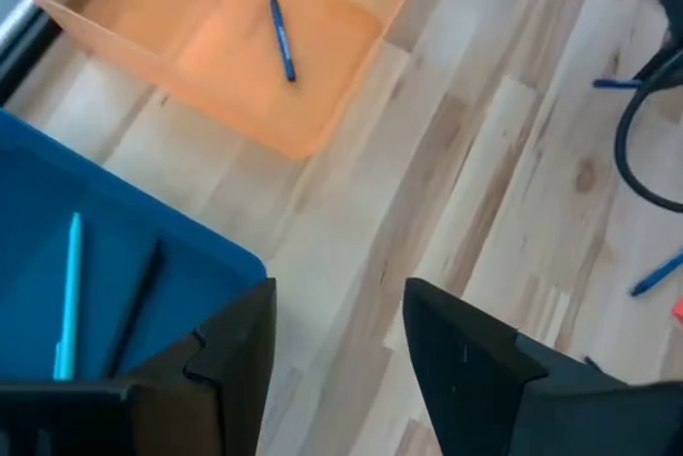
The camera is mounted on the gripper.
Straight-line range from the fingertips to the light blue stick @ (66, 347): 27.5 centimetres.
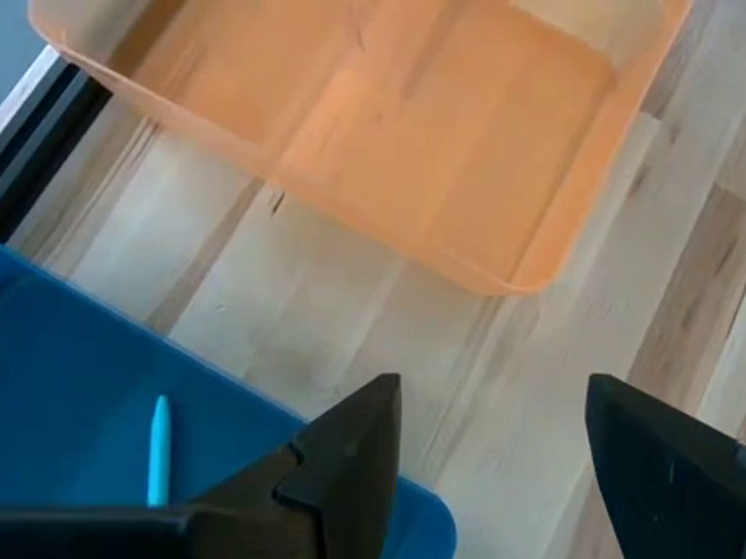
Straight-line range from the fingertips to the light blue stick @ (160, 420): 22.0 centimetres.
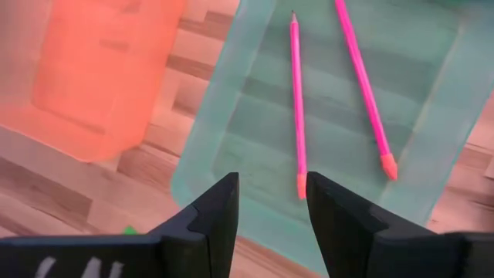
Straight-line range from the fingertips to the pink pencil @ (390, 166): 16.8 centimetres.
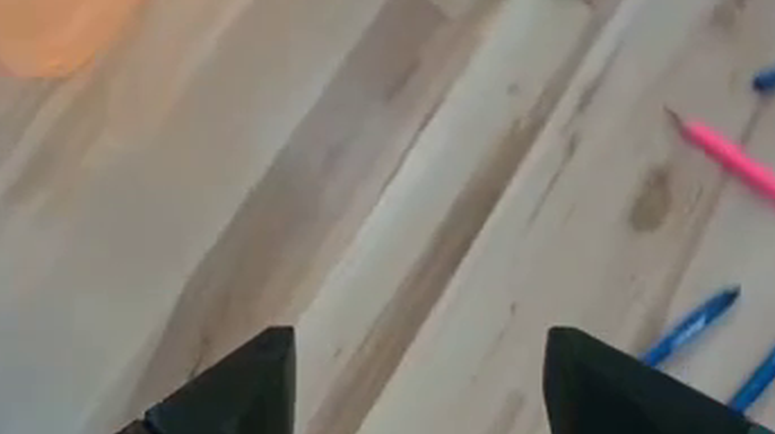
Straight-line range from the fingertips to the dark blue pen @ (701, 319): 27.3 centimetres.
